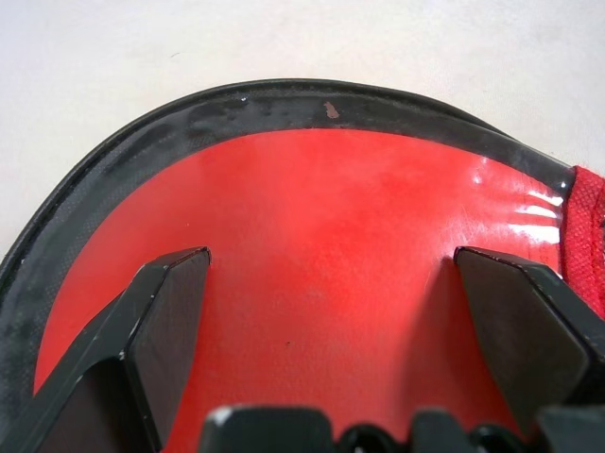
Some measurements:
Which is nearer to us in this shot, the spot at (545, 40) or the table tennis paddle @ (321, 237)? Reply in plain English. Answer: Of the spot at (545, 40) and the table tennis paddle @ (321, 237), the one in front from the camera's view is the table tennis paddle @ (321, 237).
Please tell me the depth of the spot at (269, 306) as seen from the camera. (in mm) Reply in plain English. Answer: The spot at (269, 306) sits 100 millimeters from the camera.
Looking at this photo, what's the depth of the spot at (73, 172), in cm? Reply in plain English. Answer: The range from the camera to the spot at (73, 172) is 11.9 centimeters.
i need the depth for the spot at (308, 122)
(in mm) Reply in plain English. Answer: Along the camera's viewing axis, the spot at (308, 122) is 133 millimeters out.
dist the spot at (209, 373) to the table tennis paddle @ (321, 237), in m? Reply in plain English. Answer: The real-world distance between the spot at (209, 373) and the table tennis paddle @ (321, 237) is approximately 0.047 meters.
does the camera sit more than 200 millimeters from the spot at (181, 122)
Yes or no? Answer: no
